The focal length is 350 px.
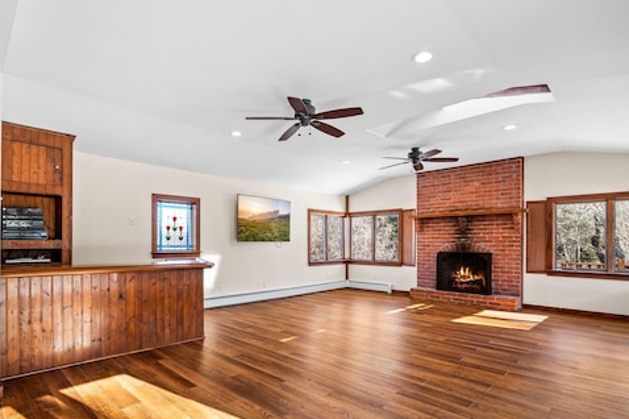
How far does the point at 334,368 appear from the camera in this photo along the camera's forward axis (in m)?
3.43

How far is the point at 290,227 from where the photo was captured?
7903 millimetres

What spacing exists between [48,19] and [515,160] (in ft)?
24.5

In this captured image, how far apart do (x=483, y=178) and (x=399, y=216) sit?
197 cm

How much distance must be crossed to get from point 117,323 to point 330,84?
3390mm

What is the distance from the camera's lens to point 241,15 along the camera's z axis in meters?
2.48

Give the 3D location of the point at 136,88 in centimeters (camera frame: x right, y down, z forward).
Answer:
(-184, -123, 349)

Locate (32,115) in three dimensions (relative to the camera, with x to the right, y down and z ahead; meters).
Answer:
(-3.15, -1.04, 3.63)

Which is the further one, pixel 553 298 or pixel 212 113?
pixel 553 298

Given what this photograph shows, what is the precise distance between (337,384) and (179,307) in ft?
7.07

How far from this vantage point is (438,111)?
16.8ft

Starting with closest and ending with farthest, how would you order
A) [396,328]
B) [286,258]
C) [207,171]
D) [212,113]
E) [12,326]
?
[12,326] < [212,113] < [396,328] < [207,171] < [286,258]

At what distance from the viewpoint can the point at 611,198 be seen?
6.38m

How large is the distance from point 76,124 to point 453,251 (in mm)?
7160

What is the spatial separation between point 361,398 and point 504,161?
20.1 feet

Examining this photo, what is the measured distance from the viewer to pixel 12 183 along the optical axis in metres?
3.55

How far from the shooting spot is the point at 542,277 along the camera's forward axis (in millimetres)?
6860

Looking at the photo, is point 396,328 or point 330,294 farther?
point 330,294

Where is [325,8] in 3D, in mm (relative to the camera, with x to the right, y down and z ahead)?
(54, -1343, 2481)

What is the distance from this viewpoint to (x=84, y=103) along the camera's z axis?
3.69 meters

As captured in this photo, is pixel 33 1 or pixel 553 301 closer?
pixel 33 1

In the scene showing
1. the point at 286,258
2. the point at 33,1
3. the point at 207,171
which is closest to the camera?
the point at 33,1

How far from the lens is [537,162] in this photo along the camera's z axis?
279 inches
